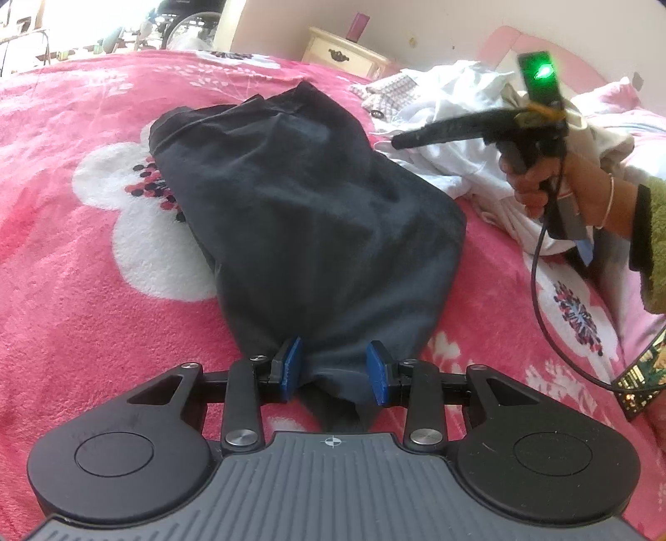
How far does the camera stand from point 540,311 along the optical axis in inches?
11.65

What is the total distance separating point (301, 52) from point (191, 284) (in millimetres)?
1592

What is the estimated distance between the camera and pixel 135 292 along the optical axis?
0.459 ft

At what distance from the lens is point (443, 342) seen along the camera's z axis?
201 mm

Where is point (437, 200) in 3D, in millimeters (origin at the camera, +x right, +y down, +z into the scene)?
(89, -65, 256)

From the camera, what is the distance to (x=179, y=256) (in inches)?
6.56

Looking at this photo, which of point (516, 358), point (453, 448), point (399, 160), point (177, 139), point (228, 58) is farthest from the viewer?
point (228, 58)

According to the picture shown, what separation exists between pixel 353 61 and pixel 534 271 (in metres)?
1.15

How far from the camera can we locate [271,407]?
0.436 feet

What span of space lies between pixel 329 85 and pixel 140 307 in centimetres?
59.4

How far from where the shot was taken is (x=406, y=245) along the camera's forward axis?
0.693 ft

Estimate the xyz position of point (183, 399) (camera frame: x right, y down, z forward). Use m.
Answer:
(-0.041, 0.033, 0.071)

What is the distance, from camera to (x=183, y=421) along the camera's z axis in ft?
0.20

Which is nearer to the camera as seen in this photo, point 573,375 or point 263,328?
point 263,328

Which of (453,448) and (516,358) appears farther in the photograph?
(516,358)

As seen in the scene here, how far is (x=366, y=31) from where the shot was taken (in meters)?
1.30

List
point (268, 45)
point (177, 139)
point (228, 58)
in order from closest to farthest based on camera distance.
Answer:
point (177, 139) → point (228, 58) → point (268, 45)

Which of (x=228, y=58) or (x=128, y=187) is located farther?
(x=228, y=58)

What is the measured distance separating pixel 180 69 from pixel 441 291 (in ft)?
1.58

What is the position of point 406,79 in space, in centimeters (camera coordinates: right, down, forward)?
(14.4, -40.0, 53.3)

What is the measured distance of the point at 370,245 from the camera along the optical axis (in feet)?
0.63

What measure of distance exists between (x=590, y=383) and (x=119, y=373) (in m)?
0.42

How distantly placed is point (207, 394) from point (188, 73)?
477 millimetres
